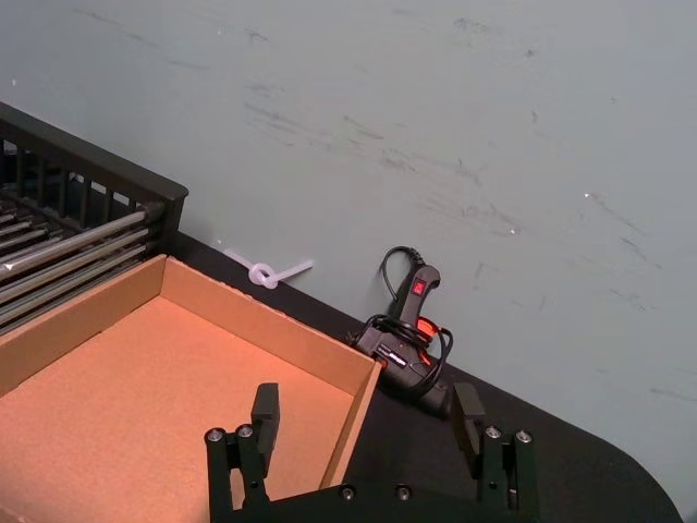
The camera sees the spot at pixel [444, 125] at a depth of 35.2 cm.
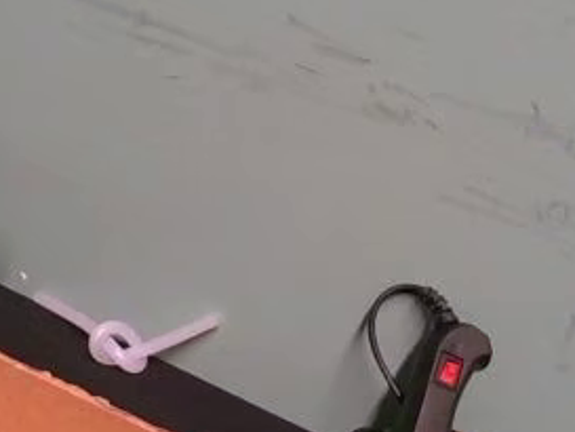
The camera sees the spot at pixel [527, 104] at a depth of 34.4 cm.
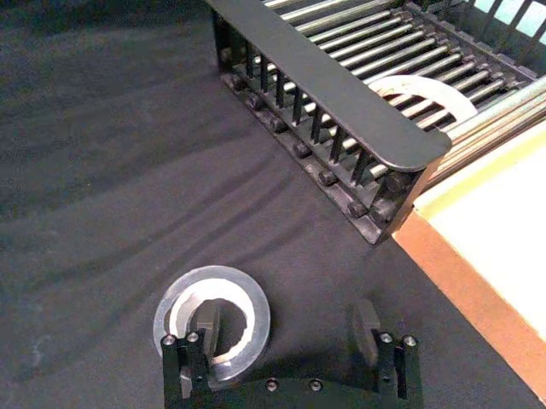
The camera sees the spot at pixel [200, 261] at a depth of 21.6 cm.
